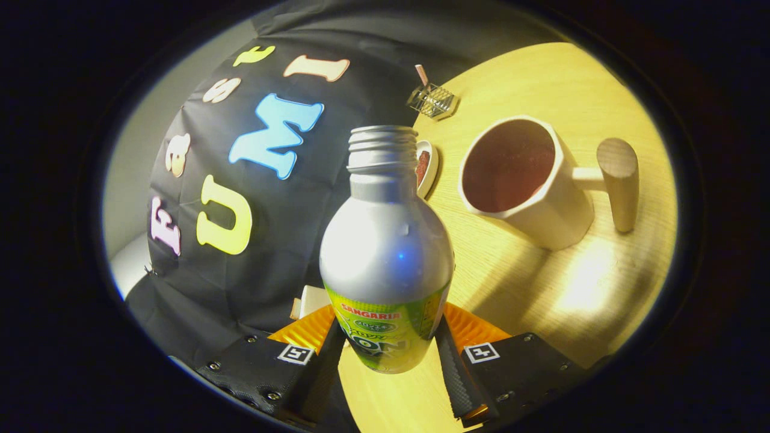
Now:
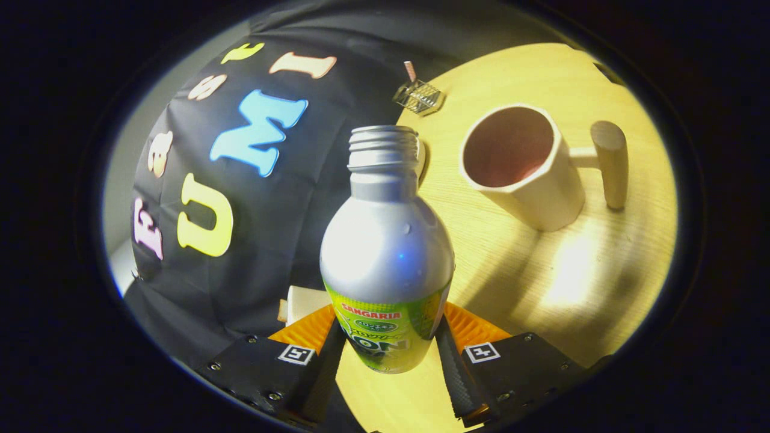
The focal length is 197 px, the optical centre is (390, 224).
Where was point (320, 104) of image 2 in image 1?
[336, 108]
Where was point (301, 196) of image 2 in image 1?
[318, 199]
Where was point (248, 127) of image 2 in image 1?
[266, 131]
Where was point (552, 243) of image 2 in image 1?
[557, 263]
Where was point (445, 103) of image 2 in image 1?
[459, 107]
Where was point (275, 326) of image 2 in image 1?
[285, 323]
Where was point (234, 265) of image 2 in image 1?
[251, 263]
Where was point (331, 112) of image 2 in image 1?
[347, 116]
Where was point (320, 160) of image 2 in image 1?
[337, 164]
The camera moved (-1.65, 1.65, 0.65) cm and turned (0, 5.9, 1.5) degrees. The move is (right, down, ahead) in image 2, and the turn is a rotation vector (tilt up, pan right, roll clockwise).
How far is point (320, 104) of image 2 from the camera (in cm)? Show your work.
Same point in image 1: (336, 108)
Lens distortion: too large to triangulate
Depth by eye ≈ 55.4 cm
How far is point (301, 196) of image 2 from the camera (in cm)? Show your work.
Same point in image 1: (318, 199)
Lens distortion: too large to triangulate
Depth by eye ≈ 61.5 cm
